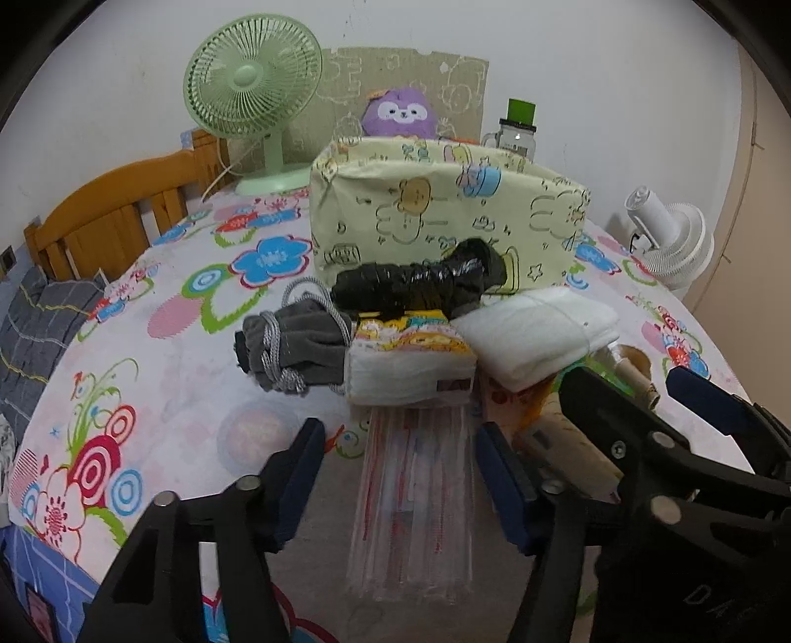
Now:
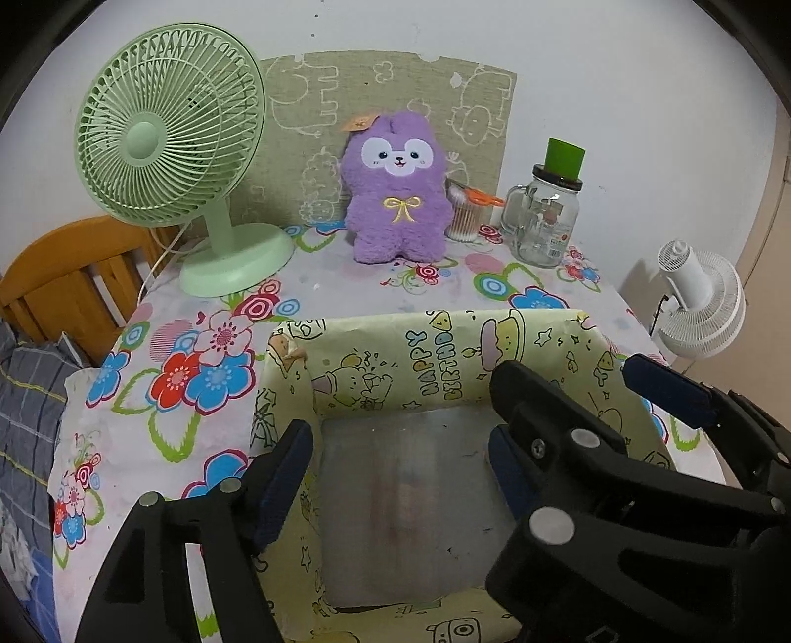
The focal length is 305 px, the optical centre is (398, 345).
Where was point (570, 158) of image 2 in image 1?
[525, 110]
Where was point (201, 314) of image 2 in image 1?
[258, 199]
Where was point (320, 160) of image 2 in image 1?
[347, 121]
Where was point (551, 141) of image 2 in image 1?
[511, 100]
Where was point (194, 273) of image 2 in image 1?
[249, 183]
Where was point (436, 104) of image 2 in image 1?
[430, 84]
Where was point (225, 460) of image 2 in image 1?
[276, 240]
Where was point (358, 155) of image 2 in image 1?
[375, 112]
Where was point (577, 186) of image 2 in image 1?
[533, 128]
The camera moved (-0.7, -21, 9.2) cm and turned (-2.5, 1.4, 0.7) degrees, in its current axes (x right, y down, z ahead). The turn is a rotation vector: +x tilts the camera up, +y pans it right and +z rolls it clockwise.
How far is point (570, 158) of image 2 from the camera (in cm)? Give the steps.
Same point in image 1: (525, 110)
Lens distortion: too large to triangulate
Depth ≈ 29.4 cm
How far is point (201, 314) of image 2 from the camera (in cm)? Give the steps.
Same point in image 1: (258, 199)
Lens distortion: too large to triangulate
Depth ≈ 29.9 cm
